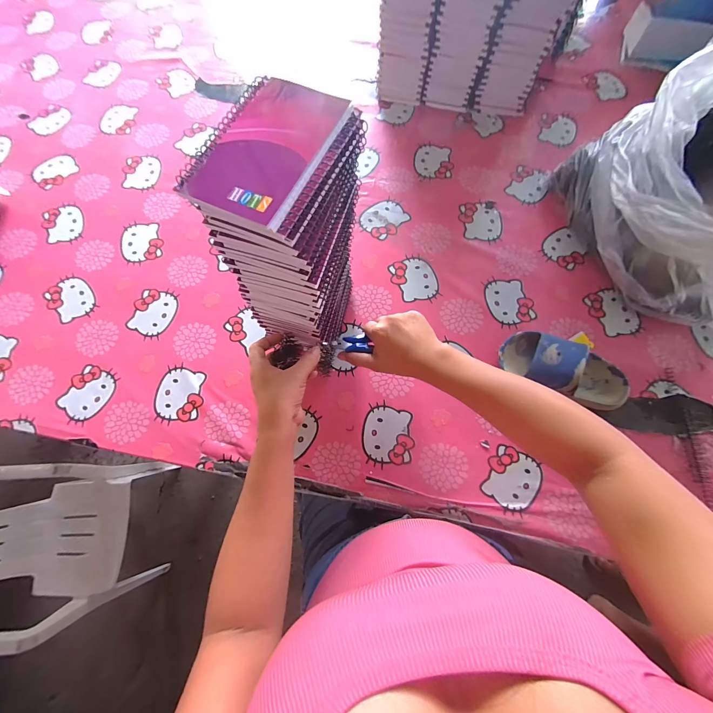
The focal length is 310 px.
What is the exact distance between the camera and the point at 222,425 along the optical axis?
45.1cm

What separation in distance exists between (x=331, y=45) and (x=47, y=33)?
26.19 inches

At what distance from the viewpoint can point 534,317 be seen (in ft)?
1.610

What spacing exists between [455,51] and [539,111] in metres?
0.222

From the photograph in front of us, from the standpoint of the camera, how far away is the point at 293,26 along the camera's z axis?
72.0 centimetres

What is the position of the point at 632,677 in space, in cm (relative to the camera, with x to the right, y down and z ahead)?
(14.1, 16.4, 15.7)

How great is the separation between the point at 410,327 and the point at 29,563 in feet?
4.382

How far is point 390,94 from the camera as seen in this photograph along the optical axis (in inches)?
24.54

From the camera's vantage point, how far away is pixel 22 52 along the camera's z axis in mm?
699

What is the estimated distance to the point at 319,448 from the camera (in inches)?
17.33

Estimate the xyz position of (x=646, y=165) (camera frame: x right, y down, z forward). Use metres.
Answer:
(0.351, -0.231, 0.372)

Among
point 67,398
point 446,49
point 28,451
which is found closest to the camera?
point 67,398

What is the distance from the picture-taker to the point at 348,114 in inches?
9.49

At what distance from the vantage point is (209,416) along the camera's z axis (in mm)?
455

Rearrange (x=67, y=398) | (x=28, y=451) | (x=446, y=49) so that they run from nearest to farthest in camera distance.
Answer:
(x=67, y=398) < (x=446, y=49) < (x=28, y=451)

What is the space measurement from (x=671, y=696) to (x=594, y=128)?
832 mm

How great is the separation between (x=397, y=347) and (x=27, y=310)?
0.622 metres

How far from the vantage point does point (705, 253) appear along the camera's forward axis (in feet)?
1.191

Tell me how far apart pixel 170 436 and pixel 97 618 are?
1.334 metres

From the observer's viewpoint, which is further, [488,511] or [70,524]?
[70,524]

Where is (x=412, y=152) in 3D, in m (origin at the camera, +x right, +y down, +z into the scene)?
(0.109, -0.396, 0.596)

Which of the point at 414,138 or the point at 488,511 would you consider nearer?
the point at 488,511

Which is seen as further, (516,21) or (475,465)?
(516,21)
